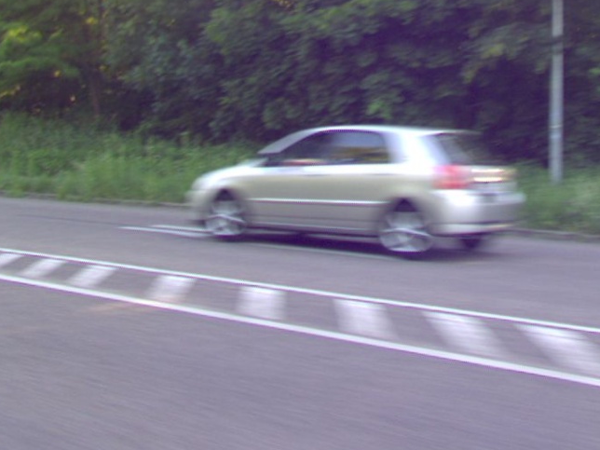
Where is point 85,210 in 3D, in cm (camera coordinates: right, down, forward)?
(-377, -30, 1720)

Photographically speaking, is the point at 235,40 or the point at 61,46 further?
the point at 61,46

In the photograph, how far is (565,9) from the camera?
18.2 m

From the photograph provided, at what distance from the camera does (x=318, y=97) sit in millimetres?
22814

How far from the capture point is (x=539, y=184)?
9.31m

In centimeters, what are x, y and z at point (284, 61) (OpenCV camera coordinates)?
(-36, -389, 2267)

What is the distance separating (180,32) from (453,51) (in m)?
10.3

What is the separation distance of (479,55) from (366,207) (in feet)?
39.2

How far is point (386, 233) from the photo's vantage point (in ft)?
33.4

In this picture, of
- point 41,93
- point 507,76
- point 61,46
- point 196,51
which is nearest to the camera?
point 507,76

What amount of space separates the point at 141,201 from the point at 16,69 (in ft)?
39.9

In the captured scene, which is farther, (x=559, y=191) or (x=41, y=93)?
(x=41, y=93)

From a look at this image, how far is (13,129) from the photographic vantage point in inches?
1212

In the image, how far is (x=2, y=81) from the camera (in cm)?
3184

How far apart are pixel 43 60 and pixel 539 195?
75.8 ft

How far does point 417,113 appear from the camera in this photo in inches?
836

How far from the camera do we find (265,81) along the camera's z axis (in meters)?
23.1

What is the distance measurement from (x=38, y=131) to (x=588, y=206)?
946 inches

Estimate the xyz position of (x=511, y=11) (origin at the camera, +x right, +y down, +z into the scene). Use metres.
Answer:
(4.30, -4.18, 18.17)

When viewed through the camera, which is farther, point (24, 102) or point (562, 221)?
point (24, 102)

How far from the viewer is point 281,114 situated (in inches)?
920

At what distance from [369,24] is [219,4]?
27.7 feet

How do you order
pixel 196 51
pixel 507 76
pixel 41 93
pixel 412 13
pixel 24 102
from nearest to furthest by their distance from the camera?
pixel 412 13
pixel 507 76
pixel 196 51
pixel 41 93
pixel 24 102
